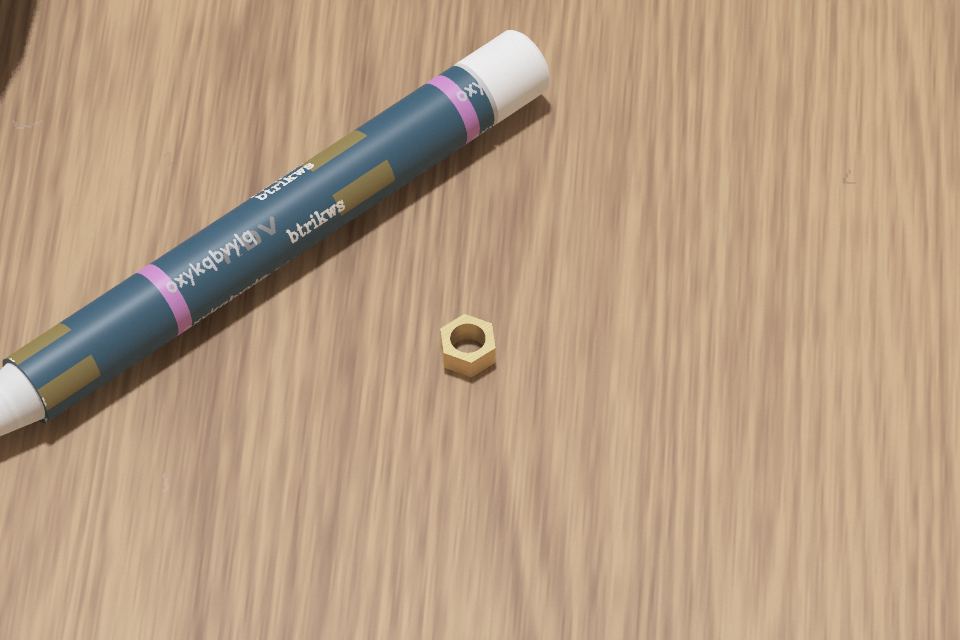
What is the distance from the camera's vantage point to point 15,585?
70.9cm

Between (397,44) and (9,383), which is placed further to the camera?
(397,44)

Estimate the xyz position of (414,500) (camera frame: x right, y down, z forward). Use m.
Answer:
(-0.012, 0.033, 0.719)

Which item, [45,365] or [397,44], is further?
[397,44]

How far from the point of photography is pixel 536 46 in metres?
0.763

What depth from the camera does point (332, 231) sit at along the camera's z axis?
29.44 inches

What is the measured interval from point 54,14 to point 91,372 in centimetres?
9.4

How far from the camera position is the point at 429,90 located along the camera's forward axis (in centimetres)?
75.6

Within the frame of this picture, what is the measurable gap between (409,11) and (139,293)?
93 mm

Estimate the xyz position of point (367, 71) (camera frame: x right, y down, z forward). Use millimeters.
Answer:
(-22, -49, 776)

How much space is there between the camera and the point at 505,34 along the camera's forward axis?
765 mm

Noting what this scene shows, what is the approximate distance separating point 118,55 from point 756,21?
0.126m

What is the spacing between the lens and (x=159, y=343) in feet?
2.399

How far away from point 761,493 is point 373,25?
13.1 cm

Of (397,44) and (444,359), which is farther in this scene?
(397,44)

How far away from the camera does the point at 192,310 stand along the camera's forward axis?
0.732 m

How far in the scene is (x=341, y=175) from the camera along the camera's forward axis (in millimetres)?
745
